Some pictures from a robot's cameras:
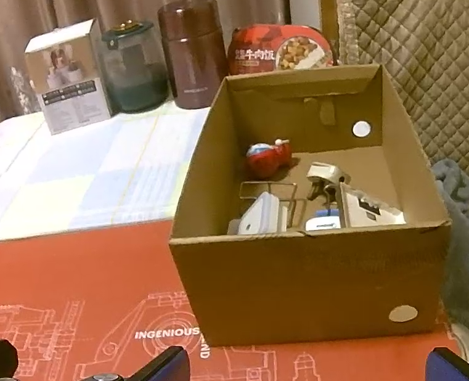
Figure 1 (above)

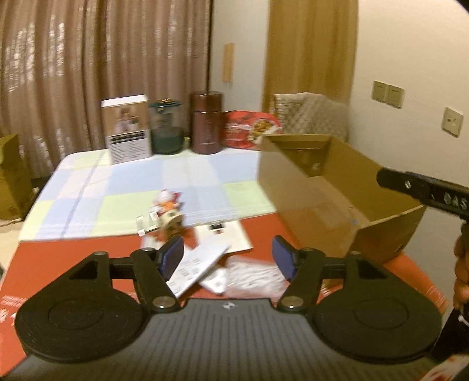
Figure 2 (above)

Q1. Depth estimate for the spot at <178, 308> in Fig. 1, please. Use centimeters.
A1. 46.5 cm

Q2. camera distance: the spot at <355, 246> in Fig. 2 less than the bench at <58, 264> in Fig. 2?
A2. yes

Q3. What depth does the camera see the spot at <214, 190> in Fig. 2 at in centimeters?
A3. 51.6 cm

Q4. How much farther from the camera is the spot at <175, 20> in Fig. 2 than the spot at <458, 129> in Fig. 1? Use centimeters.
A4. 21.5 cm

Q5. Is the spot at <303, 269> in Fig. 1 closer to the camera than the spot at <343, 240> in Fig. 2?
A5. no

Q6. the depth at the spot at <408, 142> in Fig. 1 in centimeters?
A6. 44.2 cm

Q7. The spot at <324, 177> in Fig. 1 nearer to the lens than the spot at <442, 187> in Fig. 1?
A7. yes

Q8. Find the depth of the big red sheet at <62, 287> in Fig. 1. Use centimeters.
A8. 52.3 cm

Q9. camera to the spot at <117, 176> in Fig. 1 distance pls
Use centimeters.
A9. 70.4 cm

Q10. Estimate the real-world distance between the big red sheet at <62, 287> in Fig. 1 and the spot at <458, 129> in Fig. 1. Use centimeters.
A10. 81.0 cm

